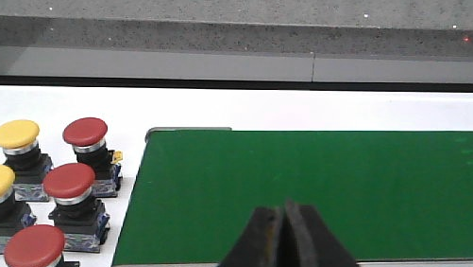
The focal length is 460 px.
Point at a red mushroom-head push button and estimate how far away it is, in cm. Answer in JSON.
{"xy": [32, 252], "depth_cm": 31.4}
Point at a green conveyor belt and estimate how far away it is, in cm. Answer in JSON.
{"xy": [399, 195], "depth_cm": 37.7}
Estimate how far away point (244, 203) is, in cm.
36.4
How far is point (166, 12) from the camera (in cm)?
57.4
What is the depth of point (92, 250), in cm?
40.3
